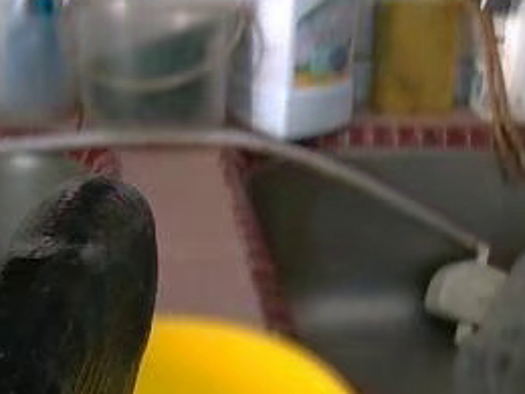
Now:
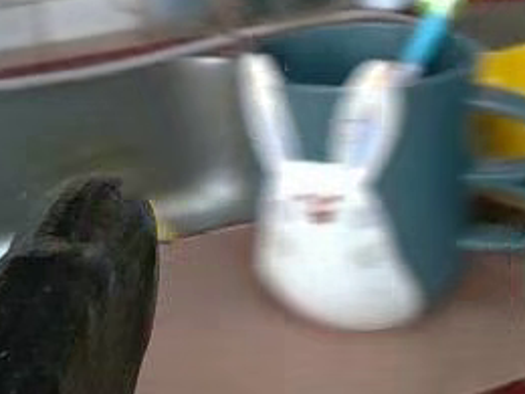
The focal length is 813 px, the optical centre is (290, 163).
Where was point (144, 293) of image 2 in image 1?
on the gripper
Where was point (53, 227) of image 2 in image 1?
on the gripper
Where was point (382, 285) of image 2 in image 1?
out of view
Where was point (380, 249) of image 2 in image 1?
out of view
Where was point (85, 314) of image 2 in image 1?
on the gripper
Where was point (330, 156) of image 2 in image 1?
out of view
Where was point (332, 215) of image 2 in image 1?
out of view
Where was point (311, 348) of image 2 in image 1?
out of view
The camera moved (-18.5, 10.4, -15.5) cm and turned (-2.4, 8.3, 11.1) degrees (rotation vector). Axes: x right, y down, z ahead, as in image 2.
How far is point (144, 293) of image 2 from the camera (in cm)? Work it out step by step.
Match in image 1: it moves with the camera, so can't triangulate
Depth ≈ 9.7 cm
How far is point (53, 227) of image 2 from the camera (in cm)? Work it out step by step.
Match in image 1: it moves with the camera, so can't triangulate
Depth ≈ 8.4 cm
